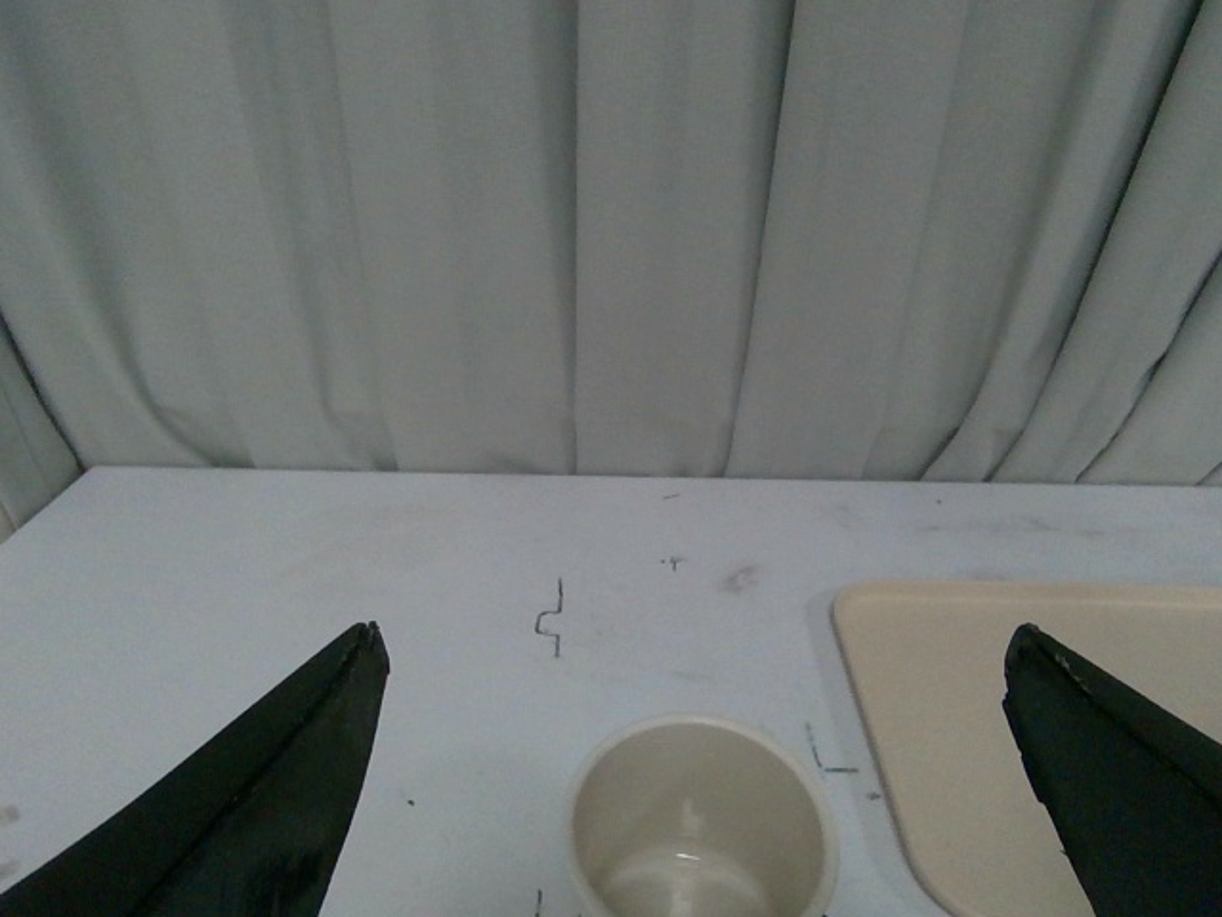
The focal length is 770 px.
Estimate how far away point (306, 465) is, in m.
0.612
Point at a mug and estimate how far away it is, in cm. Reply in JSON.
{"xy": [703, 831], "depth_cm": 33.5}
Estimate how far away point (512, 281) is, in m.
0.500
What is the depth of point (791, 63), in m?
0.414
